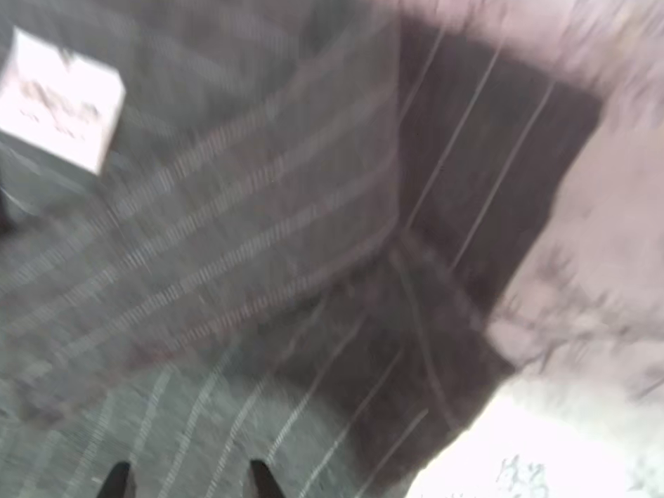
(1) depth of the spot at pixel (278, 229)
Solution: approximately 11 centimetres
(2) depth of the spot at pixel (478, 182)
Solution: approximately 12 centimetres
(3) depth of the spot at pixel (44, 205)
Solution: approximately 11 centimetres
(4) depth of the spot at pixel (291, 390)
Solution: approximately 12 centimetres
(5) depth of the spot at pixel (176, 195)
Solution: approximately 11 centimetres
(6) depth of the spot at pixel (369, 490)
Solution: approximately 13 centimetres
